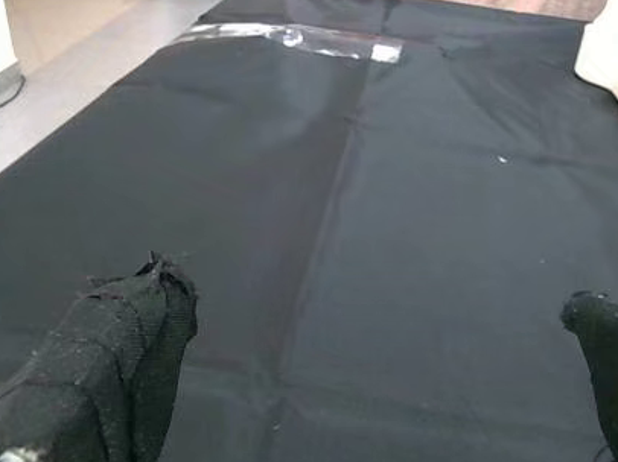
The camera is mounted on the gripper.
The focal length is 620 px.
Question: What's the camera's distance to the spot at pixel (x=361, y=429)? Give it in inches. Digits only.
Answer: 7.5

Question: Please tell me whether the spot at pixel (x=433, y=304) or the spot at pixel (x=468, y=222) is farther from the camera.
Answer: spot at pixel (x=468, y=222)

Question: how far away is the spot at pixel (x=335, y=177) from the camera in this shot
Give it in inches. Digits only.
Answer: 12.5

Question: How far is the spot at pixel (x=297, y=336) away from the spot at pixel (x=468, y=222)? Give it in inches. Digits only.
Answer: 4.5

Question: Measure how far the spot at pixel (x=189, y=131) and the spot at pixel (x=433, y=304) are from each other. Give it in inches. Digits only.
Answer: 7.0

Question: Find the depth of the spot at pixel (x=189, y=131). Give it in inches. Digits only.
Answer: 13.7

